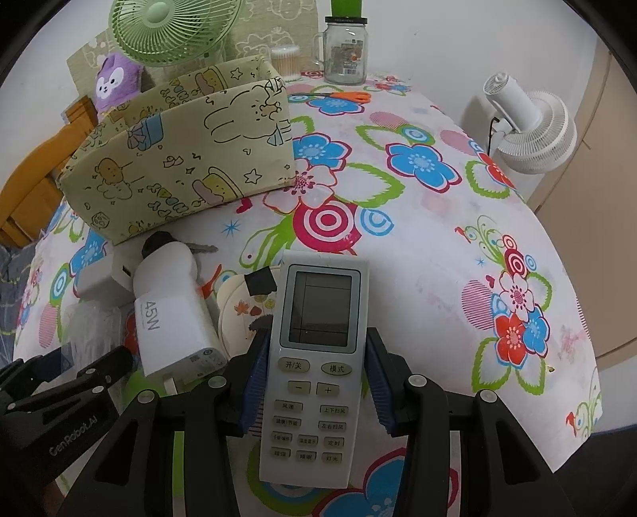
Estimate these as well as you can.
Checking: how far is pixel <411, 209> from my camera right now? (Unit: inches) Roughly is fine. 7 inches
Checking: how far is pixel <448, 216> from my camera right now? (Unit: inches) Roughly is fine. 7 inches
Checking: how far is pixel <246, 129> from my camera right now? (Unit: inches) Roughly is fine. 6 inches
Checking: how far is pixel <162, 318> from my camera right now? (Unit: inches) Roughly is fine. 5 inches
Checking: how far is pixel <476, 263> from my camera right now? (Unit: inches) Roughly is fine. 6 inches
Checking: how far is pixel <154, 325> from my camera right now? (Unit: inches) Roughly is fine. 4 inches
